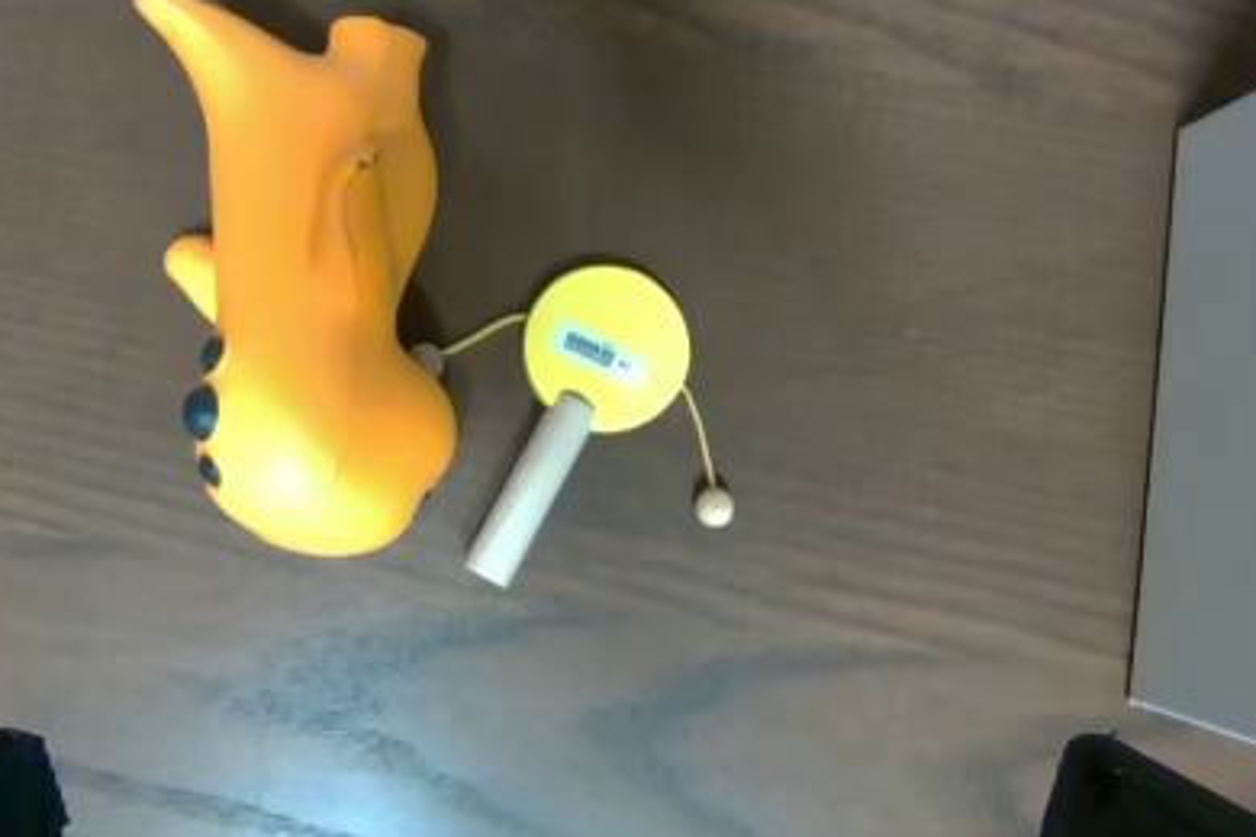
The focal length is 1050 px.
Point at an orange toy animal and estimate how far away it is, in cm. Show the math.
Pixel: (317, 413)
Edge pixels: (282, 42), (332, 555)
Size in pixels = sqrt((332 - 282)**2 + (555 - 42)**2) = 515 px
Real size ~ 13.1 cm
Distance from the camera = focal length * real size / size in pixels = 1050 * 13.1 / 515 = 26.7 cm
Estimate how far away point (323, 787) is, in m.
0.310
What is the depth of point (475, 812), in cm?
31.2
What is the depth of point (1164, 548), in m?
0.316
